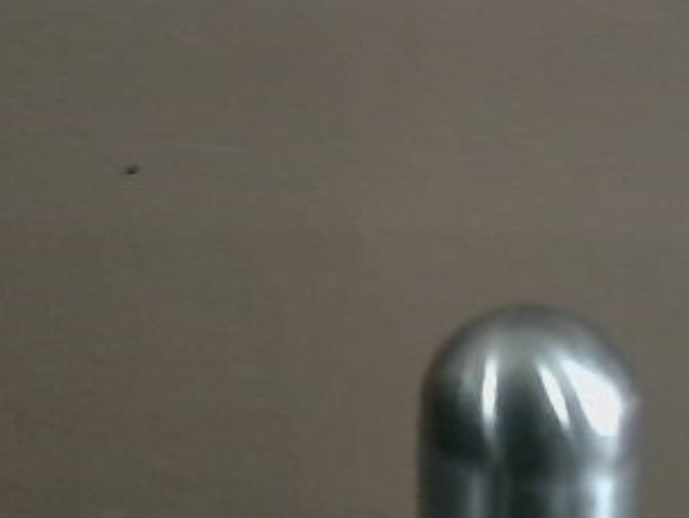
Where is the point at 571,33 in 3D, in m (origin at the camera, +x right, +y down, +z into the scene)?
(0.056, -0.056, 0.260)

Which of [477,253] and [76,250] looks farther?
[76,250]

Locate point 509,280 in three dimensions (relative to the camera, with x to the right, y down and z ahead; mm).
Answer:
(42, 6, 270)

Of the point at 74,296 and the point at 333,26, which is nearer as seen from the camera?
the point at 333,26

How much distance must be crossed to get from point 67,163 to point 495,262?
0.123 meters

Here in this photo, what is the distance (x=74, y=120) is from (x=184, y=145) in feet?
0.109

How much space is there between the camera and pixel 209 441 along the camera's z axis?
0.978 ft

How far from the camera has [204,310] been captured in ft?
0.968

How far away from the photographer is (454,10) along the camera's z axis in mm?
269

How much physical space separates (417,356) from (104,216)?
96 millimetres

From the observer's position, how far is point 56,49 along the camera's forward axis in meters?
0.301

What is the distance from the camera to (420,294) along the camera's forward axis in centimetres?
27.8

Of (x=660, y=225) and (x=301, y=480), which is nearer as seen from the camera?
(x=660, y=225)

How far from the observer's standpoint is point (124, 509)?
0.307 metres

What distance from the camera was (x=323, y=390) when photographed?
0.287 meters

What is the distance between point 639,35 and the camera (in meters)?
0.256

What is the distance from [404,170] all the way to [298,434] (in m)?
0.077

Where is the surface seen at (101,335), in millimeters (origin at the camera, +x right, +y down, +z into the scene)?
(-67, 21, 304)

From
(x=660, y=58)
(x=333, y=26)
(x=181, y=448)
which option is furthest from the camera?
(x=181, y=448)

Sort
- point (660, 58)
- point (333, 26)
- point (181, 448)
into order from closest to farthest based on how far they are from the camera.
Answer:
1. point (660, 58)
2. point (333, 26)
3. point (181, 448)

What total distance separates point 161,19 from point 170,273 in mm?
69

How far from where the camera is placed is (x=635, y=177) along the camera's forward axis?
25.9 cm
